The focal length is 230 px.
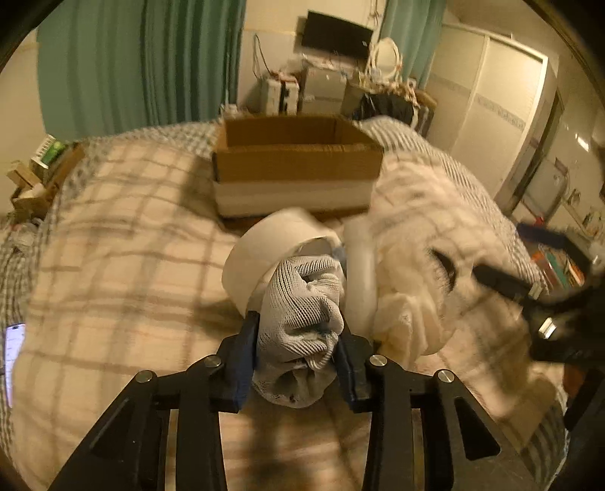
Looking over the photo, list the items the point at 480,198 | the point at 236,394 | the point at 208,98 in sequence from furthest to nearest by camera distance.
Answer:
the point at 208,98 > the point at 480,198 > the point at 236,394

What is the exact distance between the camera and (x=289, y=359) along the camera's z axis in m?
0.093

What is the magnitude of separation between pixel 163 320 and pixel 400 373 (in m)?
0.143

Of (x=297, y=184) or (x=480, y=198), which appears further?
(x=480, y=198)

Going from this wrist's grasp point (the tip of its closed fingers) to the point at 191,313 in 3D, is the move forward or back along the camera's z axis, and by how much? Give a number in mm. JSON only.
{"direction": "forward", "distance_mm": 20}

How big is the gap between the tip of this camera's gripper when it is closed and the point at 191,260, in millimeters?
110

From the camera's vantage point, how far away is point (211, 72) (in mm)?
1582

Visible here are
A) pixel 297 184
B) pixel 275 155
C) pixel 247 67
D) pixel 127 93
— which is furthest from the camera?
pixel 247 67

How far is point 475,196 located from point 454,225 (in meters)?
0.445

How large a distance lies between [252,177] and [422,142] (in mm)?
509

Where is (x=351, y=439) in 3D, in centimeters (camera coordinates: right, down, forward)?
(3.5, 10.9, 10.6)

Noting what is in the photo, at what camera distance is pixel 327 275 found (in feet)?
0.388

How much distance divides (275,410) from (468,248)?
249mm

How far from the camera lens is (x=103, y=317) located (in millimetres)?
120

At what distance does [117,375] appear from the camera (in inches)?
3.69

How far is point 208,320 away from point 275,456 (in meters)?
0.102

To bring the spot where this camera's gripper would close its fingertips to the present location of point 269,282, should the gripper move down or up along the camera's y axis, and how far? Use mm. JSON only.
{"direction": "up", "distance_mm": 23}

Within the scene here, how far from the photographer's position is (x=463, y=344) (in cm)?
13.5

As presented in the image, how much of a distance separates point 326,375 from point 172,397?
0.224ft

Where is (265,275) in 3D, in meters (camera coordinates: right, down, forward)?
(-0.014, 0.009, 0.120)

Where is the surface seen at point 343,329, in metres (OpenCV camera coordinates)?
(0.023, 0.033, 0.103)

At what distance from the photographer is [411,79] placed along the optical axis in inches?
74.62

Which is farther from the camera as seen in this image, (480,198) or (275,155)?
(480,198)

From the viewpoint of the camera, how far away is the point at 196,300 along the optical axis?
160 millimetres

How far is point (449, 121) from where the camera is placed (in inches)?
74.29

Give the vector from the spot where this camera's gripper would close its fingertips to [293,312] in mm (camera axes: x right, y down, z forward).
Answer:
(0, -12, -33)

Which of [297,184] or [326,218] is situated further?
[326,218]
